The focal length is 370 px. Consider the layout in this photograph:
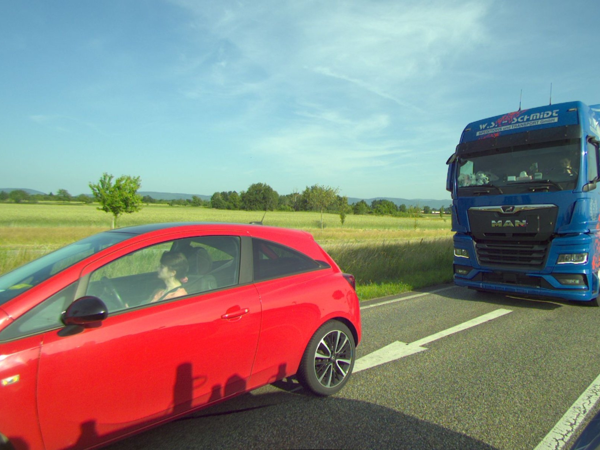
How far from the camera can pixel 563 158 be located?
6773mm

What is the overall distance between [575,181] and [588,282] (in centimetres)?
165

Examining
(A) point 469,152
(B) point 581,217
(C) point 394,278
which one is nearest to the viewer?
(B) point 581,217

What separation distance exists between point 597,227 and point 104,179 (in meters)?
26.4

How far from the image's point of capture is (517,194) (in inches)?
263

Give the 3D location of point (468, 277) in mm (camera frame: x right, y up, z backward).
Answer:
(3413, -1028, -7390)

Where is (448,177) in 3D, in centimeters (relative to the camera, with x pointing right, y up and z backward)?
(324, 98, -794)

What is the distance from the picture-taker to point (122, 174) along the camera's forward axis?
1000 inches

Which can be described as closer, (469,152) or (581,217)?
(581,217)

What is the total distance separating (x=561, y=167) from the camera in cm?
696

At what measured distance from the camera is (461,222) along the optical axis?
7481 mm

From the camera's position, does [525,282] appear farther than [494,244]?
No

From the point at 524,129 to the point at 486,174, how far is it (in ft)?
4.84

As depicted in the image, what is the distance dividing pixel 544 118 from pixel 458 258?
299 cm

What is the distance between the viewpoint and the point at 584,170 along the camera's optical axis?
599cm

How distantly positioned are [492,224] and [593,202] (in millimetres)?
1625

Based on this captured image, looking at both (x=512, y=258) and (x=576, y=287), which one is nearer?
(x=576, y=287)

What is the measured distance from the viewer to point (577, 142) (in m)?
6.92

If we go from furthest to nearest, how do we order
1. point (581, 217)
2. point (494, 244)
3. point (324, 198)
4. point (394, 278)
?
1. point (324, 198)
2. point (394, 278)
3. point (494, 244)
4. point (581, 217)

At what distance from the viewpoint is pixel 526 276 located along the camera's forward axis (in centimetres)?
662

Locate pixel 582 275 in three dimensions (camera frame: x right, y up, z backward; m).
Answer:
(4.72, -0.81, -6.01)

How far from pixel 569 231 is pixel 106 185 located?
26097 mm

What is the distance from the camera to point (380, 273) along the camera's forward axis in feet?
35.4
